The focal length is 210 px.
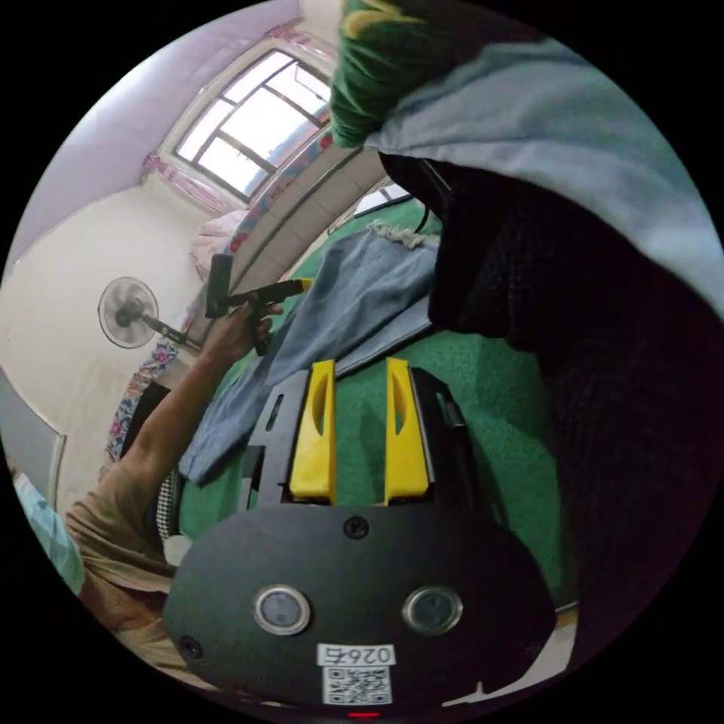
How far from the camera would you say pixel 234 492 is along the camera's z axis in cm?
33.8

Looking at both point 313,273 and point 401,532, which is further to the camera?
point 313,273

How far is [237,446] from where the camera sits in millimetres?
404

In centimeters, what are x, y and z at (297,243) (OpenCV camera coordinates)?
(-44.2, -82.5, 126.0)

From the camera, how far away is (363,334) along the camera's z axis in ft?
0.910

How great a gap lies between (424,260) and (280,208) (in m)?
1.316

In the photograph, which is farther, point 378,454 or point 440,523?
point 378,454

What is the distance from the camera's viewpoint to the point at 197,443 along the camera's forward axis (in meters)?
0.558

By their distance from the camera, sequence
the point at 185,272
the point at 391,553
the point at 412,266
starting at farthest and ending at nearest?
the point at 185,272, the point at 412,266, the point at 391,553

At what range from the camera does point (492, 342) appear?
175mm

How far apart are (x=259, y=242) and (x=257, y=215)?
0.619 ft

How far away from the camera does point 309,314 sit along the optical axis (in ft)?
1.248

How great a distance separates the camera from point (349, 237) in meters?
0.462

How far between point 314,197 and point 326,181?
0.408 ft

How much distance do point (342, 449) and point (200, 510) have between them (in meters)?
0.593

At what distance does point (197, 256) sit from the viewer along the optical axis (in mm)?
1972

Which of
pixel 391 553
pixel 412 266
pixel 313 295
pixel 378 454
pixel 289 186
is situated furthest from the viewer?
pixel 289 186

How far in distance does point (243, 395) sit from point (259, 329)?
19.2cm

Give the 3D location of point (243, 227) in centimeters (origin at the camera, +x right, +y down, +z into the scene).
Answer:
(-77.8, -90.4, 108.1)

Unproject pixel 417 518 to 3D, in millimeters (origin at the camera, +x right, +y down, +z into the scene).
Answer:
(14, 40, 45)

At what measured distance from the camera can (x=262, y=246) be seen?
1.212 metres

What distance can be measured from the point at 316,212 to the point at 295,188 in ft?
0.697

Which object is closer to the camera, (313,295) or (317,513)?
(317,513)
